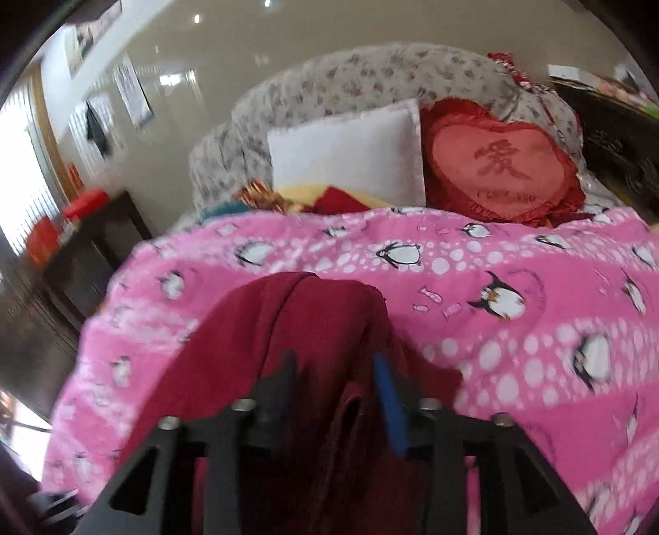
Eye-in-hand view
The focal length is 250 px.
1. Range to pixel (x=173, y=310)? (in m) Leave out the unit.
0.276
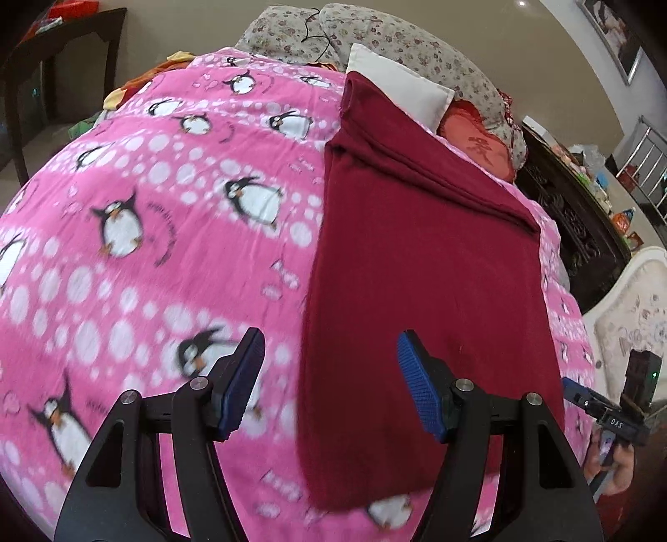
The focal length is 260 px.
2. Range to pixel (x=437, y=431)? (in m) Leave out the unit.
0.062
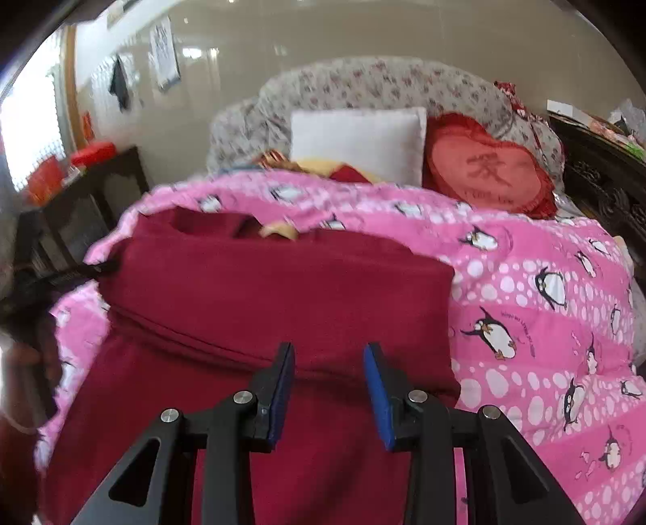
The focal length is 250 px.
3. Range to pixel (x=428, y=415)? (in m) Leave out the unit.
0.066
